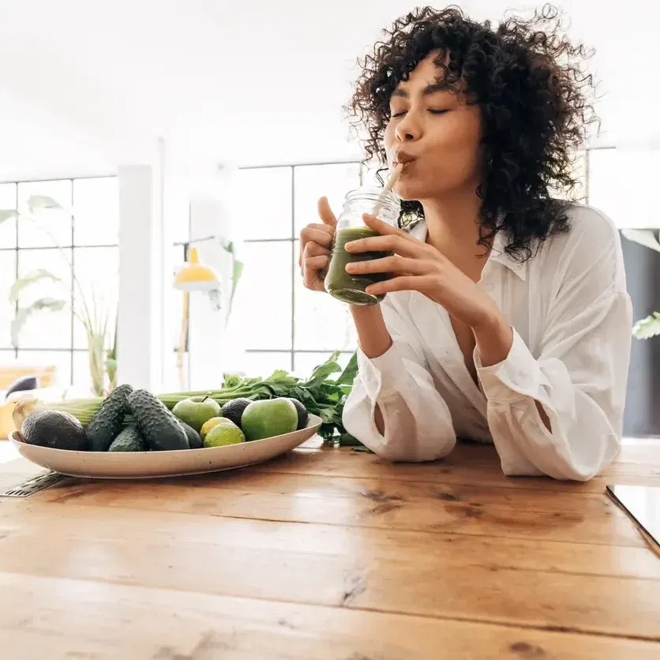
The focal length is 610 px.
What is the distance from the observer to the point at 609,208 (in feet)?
21.5

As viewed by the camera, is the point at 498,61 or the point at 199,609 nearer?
the point at 199,609

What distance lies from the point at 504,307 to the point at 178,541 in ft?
2.70

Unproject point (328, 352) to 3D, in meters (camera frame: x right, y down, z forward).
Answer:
(-0.03, 0.29, 7.95)

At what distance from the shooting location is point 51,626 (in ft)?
1.72

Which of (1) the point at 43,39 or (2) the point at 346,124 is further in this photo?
(2) the point at 346,124

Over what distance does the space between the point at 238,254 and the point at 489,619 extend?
7021 millimetres

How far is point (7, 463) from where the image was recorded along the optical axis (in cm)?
125

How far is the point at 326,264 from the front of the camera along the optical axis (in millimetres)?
1069

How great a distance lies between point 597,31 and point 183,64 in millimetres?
2940

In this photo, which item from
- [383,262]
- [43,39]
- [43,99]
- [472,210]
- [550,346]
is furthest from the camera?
[43,99]

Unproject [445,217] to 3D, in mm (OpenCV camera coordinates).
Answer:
(261, -253, 1375)

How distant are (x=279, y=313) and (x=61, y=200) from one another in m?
3.41

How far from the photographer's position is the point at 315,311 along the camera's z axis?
7.97 meters

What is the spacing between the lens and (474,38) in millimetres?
1264

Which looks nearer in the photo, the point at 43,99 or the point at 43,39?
the point at 43,39

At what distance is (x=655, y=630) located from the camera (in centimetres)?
52

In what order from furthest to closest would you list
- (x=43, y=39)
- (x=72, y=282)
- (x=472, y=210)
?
(x=72, y=282)
(x=43, y=39)
(x=472, y=210)

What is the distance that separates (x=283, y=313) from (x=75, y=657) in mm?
7685

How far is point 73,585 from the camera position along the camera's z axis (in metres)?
0.61

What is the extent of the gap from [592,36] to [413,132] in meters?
3.84

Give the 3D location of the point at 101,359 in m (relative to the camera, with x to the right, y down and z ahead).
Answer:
(-2.53, 0.33, 6.76)

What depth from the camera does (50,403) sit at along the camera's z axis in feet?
4.11
